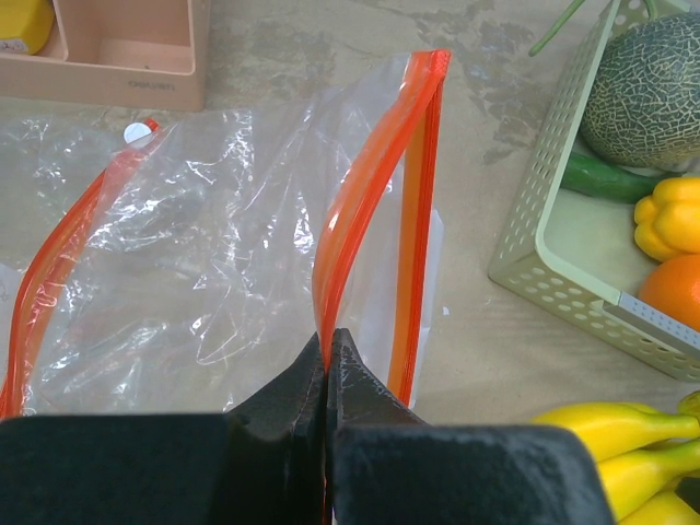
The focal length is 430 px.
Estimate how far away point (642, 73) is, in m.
0.31
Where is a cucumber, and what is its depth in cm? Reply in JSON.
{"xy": [592, 177], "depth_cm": 35.6}
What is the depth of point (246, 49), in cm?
36.1
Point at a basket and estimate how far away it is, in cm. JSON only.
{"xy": [582, 273], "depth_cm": 26.2}
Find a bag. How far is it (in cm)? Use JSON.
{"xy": [236, 230], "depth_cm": 31.0}
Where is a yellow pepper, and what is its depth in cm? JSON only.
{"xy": [667, 216], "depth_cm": 33.3}
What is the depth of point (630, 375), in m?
0.34
